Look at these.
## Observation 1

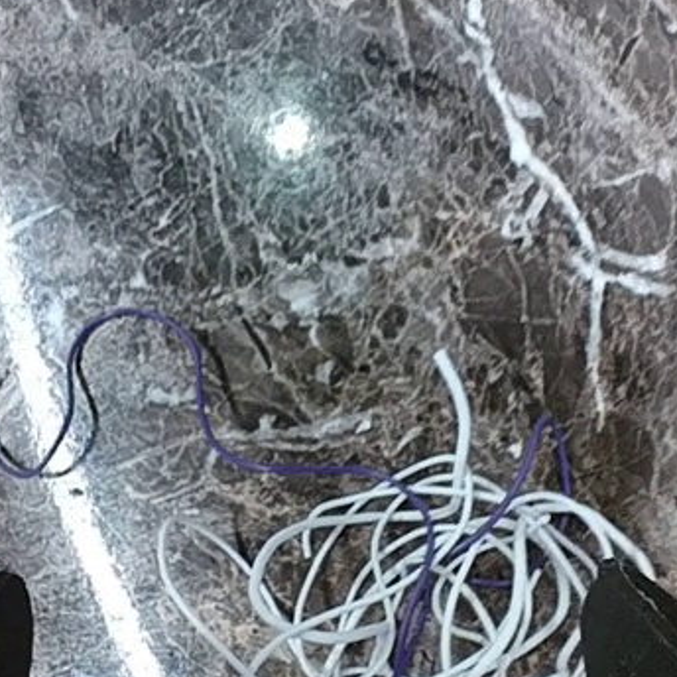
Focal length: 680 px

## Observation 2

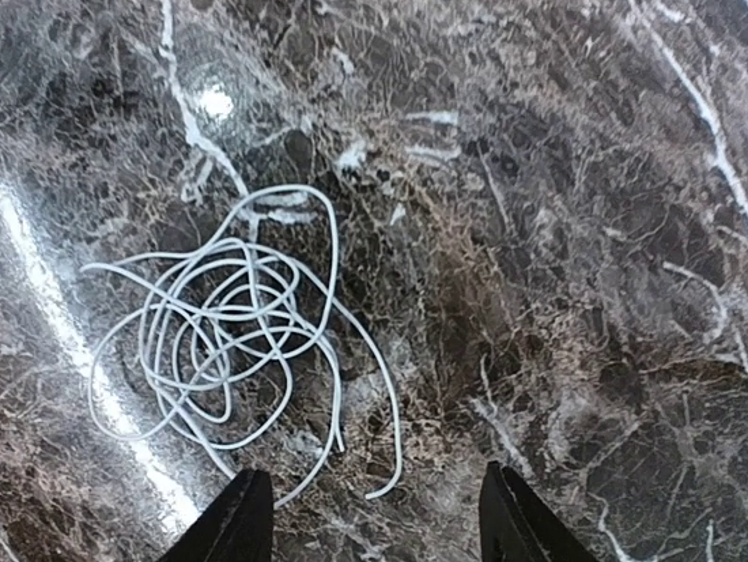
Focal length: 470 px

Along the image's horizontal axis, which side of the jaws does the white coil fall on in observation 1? Right
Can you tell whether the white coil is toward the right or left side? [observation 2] Left
